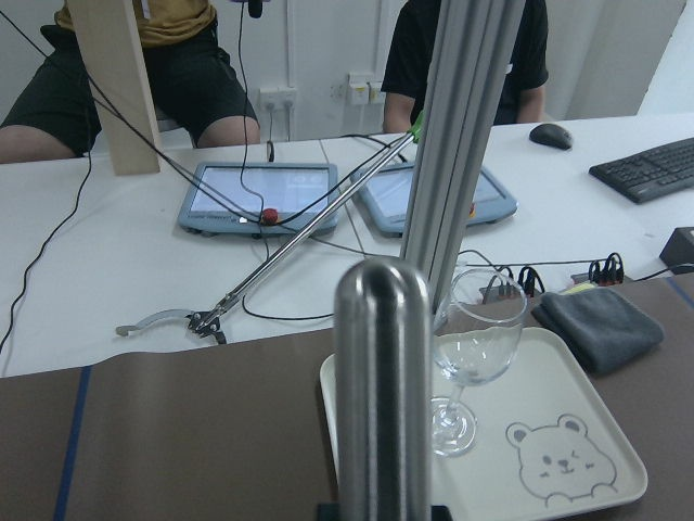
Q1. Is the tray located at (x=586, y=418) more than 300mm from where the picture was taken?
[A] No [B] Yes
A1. B

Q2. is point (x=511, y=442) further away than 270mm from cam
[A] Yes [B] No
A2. A

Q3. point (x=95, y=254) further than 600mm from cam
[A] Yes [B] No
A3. A

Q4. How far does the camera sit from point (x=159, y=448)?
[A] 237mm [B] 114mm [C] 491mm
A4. C

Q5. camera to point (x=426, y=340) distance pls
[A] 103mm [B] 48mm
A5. A

